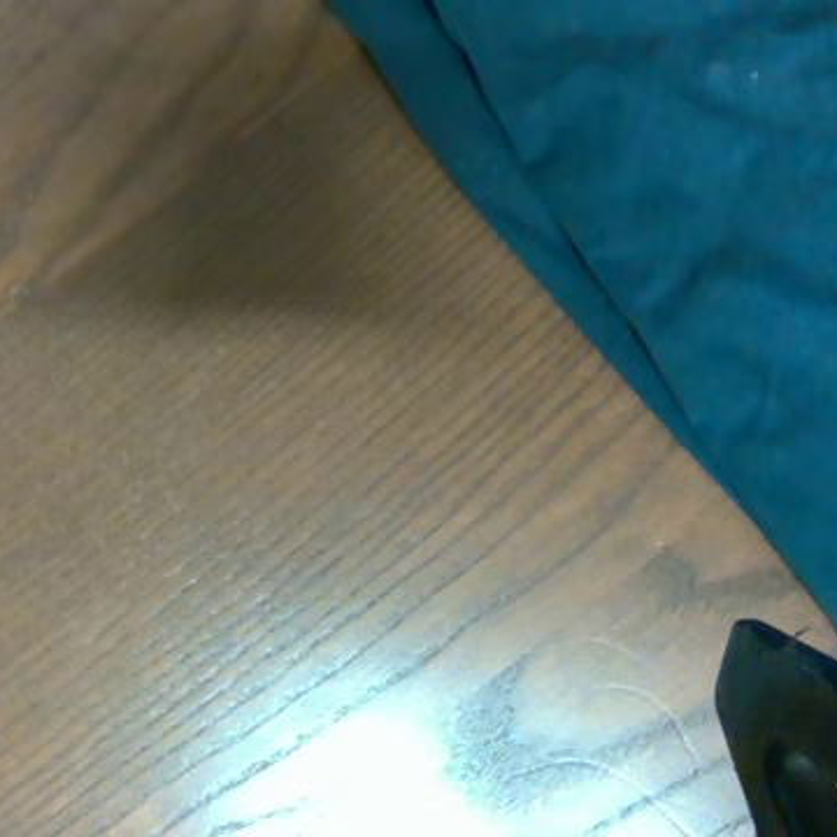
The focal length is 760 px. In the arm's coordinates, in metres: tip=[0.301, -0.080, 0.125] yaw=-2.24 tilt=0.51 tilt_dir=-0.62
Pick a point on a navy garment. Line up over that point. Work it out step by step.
Navy garment: pixel (780, 177)
Going straight down, the gripper lands at: (357, 564)
Gap right in the image ~ 0.130 m
Gap up in the image ~ 0.118 m
Image right, in the arm's axes = (cos(yaw), sin(yaw)) = (cos(-2.24), sin(-2.24)) = (-0.620, -0.784)
Image up, in the arm's axes = (-sin(yaw), cos(yaw)) = (0.784, -0.620)
Move = gap right * image right + gap up * image up = 0.130 * (-0.620, -0.784) + 0.118 * (0.784, -0.620) = (0.012, -0.175) m
New position = tip + move = (0.301, -0.080) + (0.012, -0.175) = (0.313, -0.255) m
Length of the move = sqrt(0.012**2 + (-0.175)**2) = 0.175 m
Lined up to begin with (within 0.02 m)? 0.175 >= 0.02, so no
